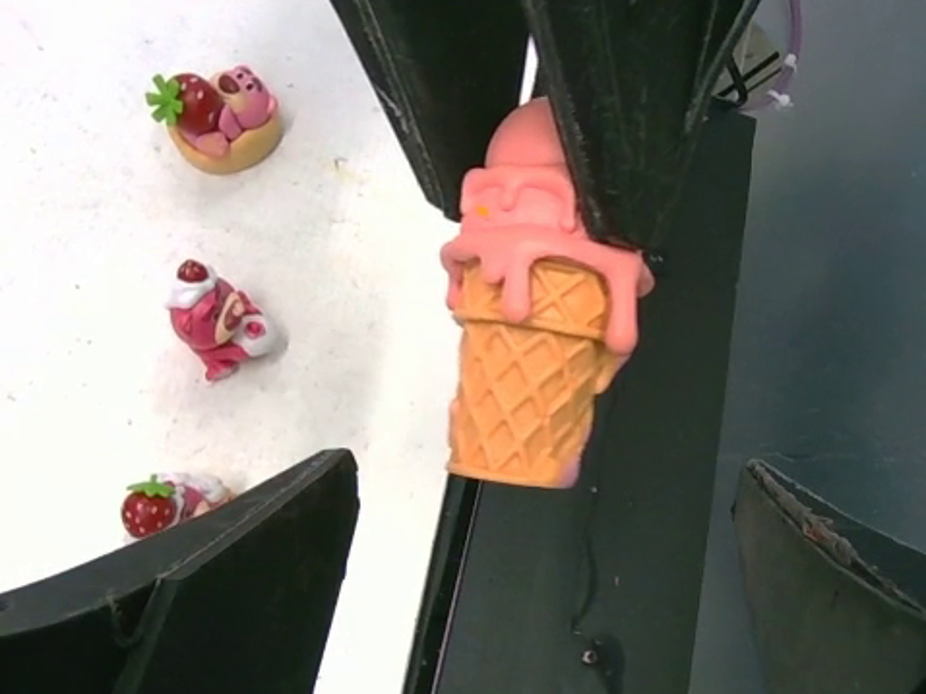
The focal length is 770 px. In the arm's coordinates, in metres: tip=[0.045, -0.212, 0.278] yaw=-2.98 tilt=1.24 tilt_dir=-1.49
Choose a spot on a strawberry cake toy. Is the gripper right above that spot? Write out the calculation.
Strawberry cake toy: pixel (225, 126)
Spot straight below the gripper: (541, 474)
Gap right in the picture ~ -0.144 m
Gap up in the picture ~ 0.244 m
Picture right, in the arm's axes = (cos(yaw), sin(yaw)) = (cos(-2.98), sin(-2.98)) = (-0.987, -0.161)
Picture up, in the arm's axes = (-sin(yaw), cos(yaw)) = (0.161, -0.987)
Move = gap right * picture right + gap up * picture up = -0.144 * (-0.987, -0.161) + 0.244 * (0.161, -0.987) = (0.181, -0.218) m
Goal = tip + move = (0.045, -0.212) + (0.181, -0.218) = (0.226, -0.430) m
Length of the move = sqrt(0.181**2 + (-0.218)**2) = 0.283 m
Lined up (within 0.02 m)? 0.283 >= 0.02, so no
